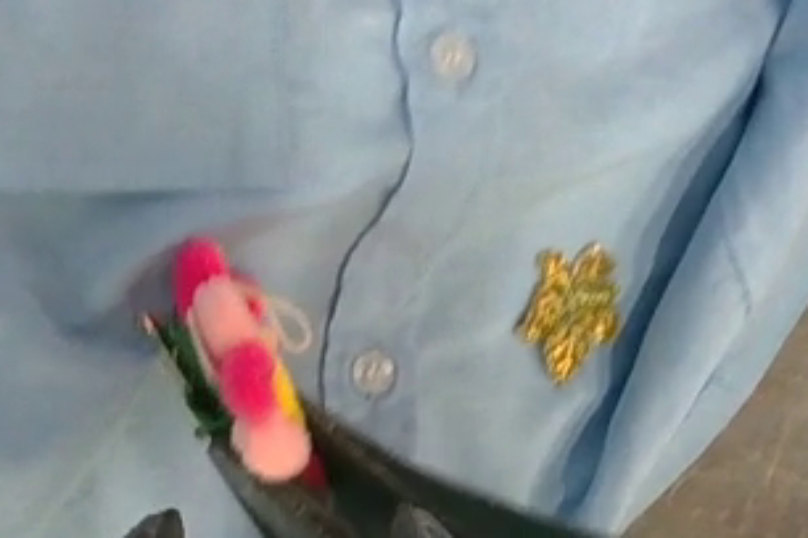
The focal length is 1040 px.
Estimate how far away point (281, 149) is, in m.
0.235
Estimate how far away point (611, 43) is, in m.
0.278
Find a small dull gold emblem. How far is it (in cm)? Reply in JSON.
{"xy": [571, 309], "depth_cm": 31.5}
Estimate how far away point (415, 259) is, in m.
0.269
